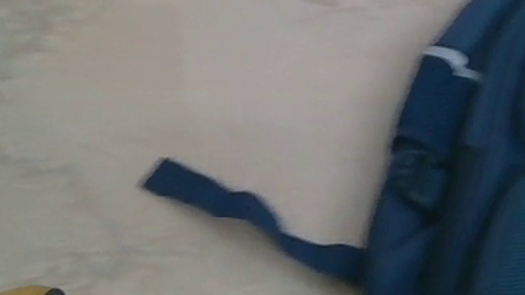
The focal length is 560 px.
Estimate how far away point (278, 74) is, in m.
0.409
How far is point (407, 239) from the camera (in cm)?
29.2
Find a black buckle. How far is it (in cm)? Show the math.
Location: (419, 174)
Edges: (389, 163), (445, 190)
Size in pixels = √((445 - 389)² + (190 - 163)²) = 62 px
Actual size ≈ 3.4 cm
Distance = focal length · actual size / size in pixels = 560 · 3.4 / 62 = 30.7 cm
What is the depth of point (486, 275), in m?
0.256
